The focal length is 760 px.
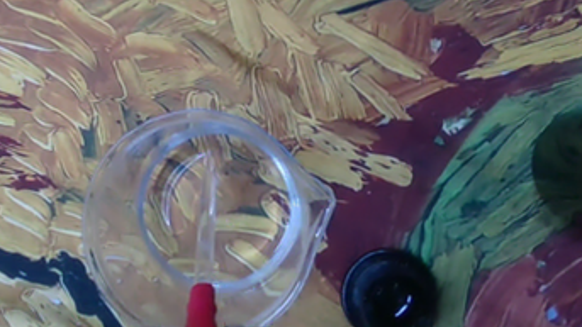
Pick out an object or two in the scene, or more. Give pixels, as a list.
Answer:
- clear beaker [202, 226]
- dropper [199, 321]

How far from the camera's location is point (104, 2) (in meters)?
0.378

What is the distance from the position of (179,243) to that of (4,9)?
0.149 m

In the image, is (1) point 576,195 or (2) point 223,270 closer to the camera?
(1) point 576,195

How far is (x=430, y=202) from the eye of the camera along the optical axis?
38.3 centimetres

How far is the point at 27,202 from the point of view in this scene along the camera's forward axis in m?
0.378

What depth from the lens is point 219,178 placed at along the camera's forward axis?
0.378 meters

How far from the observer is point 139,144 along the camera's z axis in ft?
1.225

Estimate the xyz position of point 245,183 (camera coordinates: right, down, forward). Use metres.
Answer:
(-0.023, 0.010, 0.378)

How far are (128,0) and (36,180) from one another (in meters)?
0.102

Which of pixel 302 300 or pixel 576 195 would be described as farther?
pixel 302 300

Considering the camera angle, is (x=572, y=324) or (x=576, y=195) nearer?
(x=576, y=195)

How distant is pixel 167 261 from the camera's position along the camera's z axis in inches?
14.85

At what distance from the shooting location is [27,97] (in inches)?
14.86

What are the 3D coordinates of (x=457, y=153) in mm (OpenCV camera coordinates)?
(80, -5, 383)

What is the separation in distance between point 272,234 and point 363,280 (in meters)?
0.048

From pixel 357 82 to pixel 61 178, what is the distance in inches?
6.12

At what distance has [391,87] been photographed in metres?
0.382
